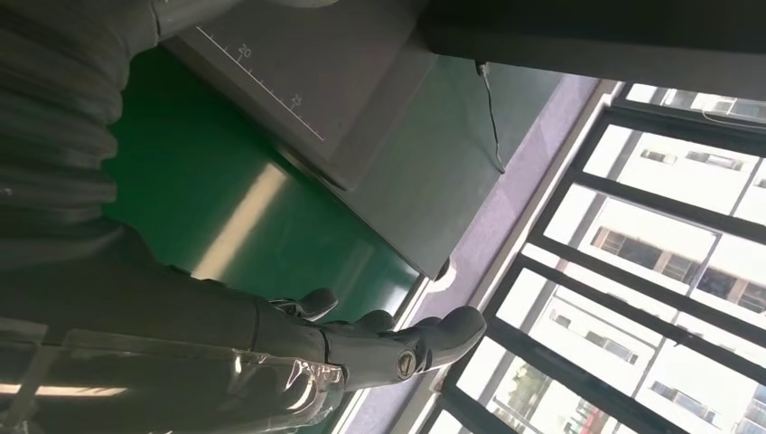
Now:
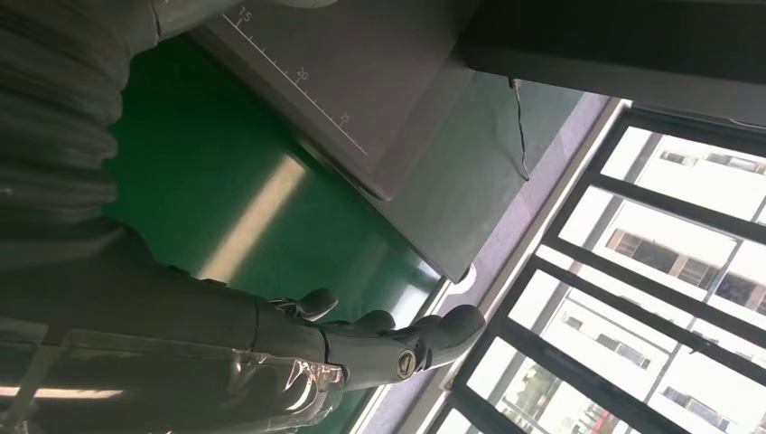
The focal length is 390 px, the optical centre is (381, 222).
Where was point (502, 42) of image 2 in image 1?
[462, 23]
